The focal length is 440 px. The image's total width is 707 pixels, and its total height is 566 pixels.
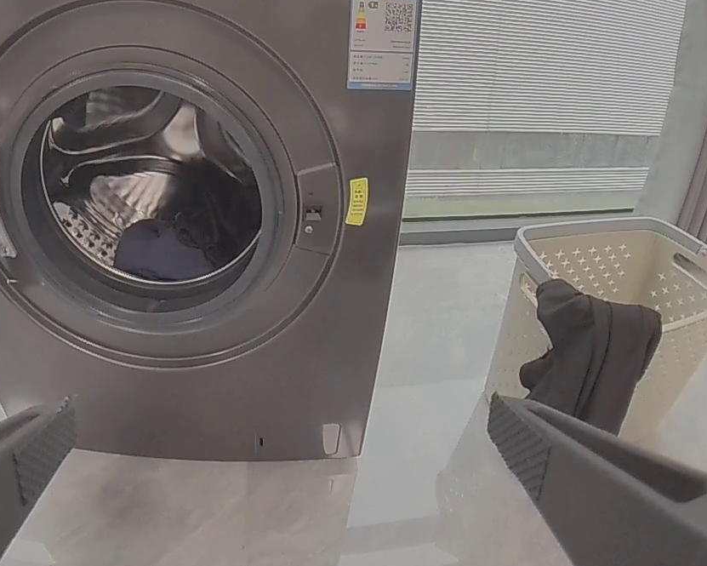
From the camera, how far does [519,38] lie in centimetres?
112.3

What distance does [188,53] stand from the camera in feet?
1.166

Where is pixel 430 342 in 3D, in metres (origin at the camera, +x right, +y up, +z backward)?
(0.173, -0.136, -1.022)

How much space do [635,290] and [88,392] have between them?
3.332 ft

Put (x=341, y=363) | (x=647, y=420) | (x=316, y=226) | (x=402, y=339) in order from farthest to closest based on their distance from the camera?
(x=402, y=339), (x=647, y=420), (x=341, y=363), (x=316, y=226)

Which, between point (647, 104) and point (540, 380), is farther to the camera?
point (647, 104)

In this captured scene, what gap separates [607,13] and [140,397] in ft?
5.106

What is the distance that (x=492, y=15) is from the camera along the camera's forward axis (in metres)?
1.072

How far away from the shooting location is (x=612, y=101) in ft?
4.240

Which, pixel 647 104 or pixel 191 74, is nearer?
pixel 191 74

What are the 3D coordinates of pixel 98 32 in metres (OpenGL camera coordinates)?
(-0.238, 0.230, -0.324)

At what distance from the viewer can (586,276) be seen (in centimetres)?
83.3

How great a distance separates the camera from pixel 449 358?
98.2cm

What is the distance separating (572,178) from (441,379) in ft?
3.090

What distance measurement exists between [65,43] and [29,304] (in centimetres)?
34.3

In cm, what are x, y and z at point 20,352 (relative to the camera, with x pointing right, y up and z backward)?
(-45.8, -12.1, -52.2)

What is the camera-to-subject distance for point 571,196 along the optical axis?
1489 millimetres

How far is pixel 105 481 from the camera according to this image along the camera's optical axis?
2.087ft

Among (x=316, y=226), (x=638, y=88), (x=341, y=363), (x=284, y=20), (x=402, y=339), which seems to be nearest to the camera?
(x=284, y=20)

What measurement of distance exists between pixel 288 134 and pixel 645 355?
1.707 ft

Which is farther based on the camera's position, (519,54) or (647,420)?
(519,54)

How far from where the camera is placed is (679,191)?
4.095 feet

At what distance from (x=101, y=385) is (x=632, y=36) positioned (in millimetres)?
1672
